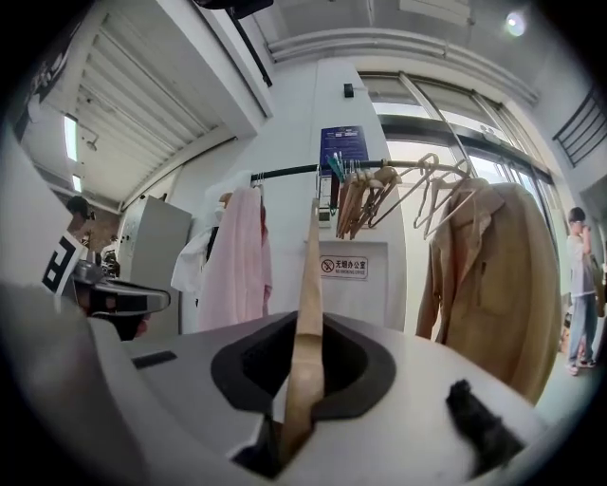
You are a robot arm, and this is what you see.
Which is the far one, the spot at pixel (303, 195) or the coat rack rail located at (285, 173)? -> The spot at pixel (303, 195)
What's the 3D distance the spot at pixel (293, 251) to the coat rack rail located at (285, 173)? -> Around 16.1 inches
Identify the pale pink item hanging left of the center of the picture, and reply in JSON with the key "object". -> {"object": "pink garment"}
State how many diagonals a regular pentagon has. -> A regular pentagon has five diagonals.
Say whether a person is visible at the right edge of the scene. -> Yes, a person in a light top and blue pants is standing at the right.
does the spot at pixel (399, 295) exceed 17 inches in distance from the camera
Yes or no? -> Yes
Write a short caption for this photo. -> Clothes rack seen through a gripper's fisheye camera
